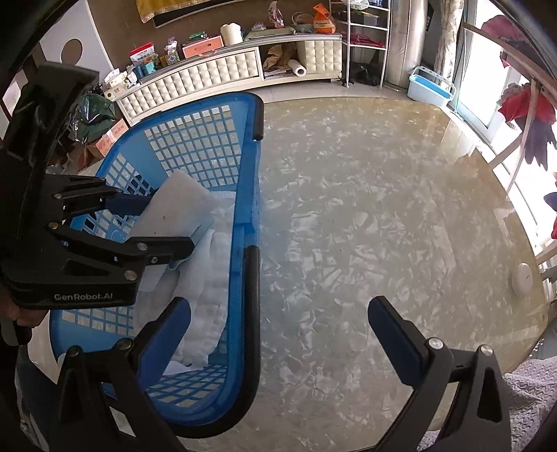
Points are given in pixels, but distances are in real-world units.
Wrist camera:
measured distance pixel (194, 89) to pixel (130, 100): 20.0 inches
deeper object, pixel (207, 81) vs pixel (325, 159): Pixel (207, 81)
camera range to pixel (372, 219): 9.2 inches
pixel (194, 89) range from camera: 44.2 inches
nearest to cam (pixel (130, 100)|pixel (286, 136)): Pixel (286, 136)
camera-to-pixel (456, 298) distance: 7.0 inches
